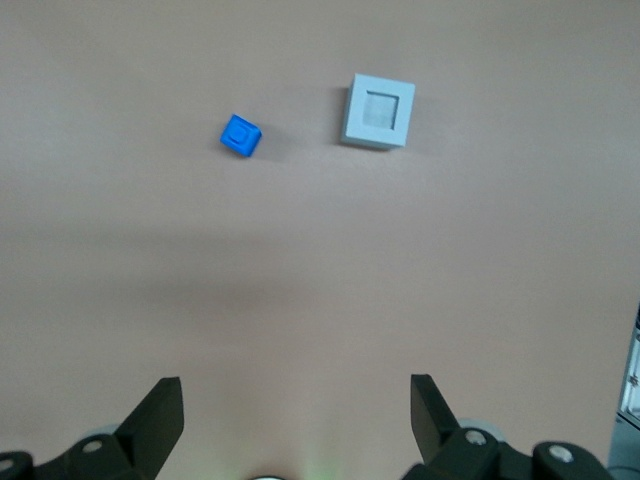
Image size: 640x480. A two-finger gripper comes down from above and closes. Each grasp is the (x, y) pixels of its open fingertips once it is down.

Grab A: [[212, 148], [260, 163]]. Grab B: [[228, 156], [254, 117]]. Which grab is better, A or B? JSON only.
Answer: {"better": "B", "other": "slips"}

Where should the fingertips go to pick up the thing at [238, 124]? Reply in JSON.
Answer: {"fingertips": [[222, 126], [261, 147]]}

